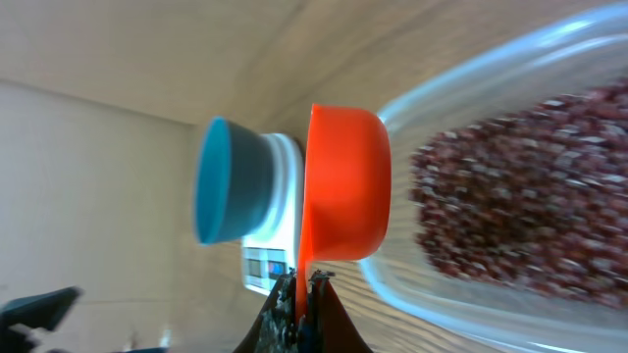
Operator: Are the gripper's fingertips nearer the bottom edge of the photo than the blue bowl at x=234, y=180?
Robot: yes
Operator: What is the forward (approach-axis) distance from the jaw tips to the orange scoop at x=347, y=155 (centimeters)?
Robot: 2.6 centimeters
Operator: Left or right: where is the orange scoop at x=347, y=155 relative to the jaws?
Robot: right
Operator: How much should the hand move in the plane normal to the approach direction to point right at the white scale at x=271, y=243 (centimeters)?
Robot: 5.4 centimeters to the left, 18.4 centimeters down
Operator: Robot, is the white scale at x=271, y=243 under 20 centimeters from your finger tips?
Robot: no
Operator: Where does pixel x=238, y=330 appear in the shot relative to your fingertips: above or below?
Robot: below
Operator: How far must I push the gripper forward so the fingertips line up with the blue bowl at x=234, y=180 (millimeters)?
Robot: 241 millimeters
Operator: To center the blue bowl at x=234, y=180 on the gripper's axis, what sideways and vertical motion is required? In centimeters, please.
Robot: 8.6 centimeters to the left, 7.9 centimeters down
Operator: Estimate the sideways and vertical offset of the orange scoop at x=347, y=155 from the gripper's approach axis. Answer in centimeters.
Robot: 1.2 centimeters to the right, 3.4 centimeters up
